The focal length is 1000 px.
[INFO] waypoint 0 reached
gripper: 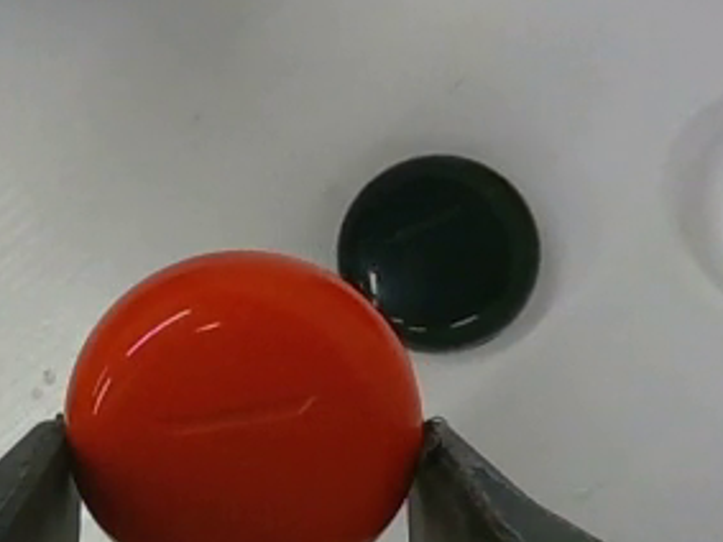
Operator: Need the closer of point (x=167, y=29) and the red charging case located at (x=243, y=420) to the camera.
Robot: The red charging case located at (x=243, y=420).
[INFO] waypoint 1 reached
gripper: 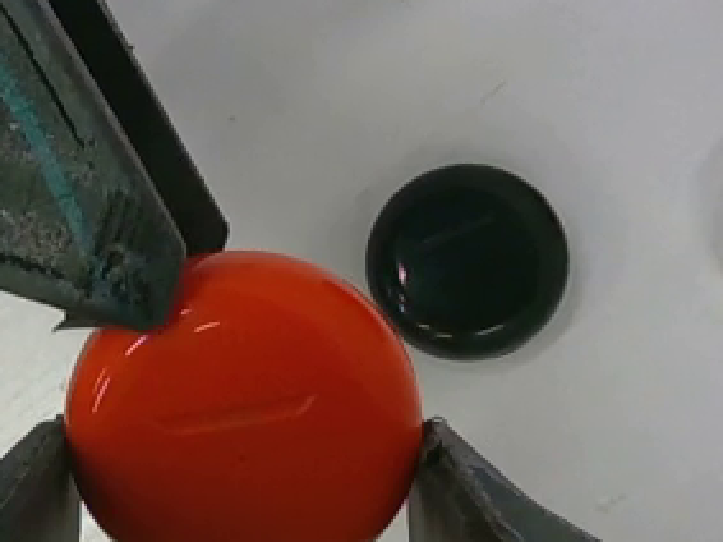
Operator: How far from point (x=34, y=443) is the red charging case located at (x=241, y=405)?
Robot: 2.8cm.
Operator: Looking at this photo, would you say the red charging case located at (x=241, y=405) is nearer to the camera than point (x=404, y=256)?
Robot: Yes.
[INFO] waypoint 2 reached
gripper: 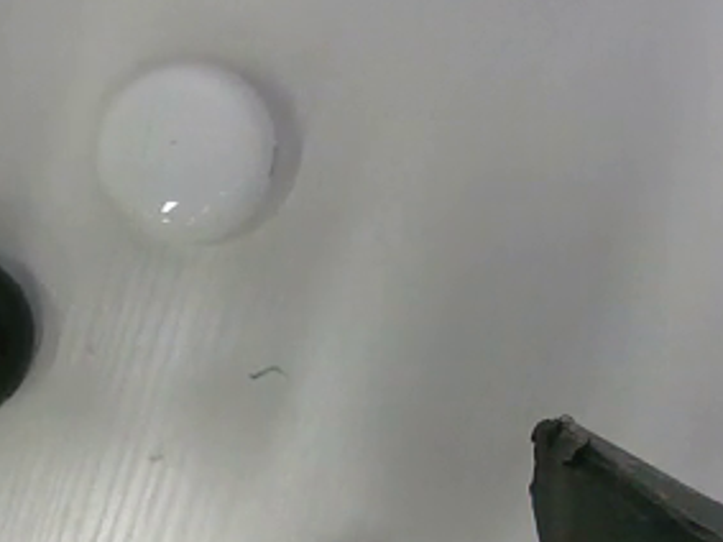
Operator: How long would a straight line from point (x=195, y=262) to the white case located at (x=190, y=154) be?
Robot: 3.3cm.
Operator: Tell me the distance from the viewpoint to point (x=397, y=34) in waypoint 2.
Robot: 27.7cm.
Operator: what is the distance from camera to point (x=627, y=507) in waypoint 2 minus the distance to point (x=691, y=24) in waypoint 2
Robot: -15.5cm.
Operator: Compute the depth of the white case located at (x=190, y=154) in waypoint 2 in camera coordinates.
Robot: 25.9cm.
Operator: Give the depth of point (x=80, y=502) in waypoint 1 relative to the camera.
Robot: 13.3cm.
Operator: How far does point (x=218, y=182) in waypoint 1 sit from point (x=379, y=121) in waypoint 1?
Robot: 4.7cm.
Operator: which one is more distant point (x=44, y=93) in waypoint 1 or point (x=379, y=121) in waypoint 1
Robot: Point (x=379, y=121) in waypoint 1.
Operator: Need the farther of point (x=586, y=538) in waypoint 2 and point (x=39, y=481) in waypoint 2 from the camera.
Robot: Point (x=39, y=481) in waypoint 2.
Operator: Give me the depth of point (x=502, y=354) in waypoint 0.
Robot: 25.4cm.
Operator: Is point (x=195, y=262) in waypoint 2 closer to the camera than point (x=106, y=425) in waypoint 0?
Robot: No.
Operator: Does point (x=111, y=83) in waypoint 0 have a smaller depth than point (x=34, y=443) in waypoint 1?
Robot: No.
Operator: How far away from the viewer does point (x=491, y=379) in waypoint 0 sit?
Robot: 25.2cm.
